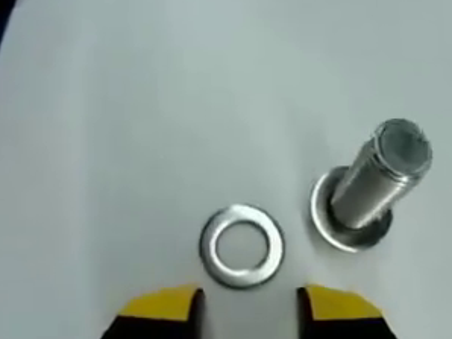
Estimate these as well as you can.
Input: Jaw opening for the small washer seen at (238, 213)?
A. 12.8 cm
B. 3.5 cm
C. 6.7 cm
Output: B.
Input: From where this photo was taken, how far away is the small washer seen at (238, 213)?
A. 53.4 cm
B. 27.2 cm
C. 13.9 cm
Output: C.
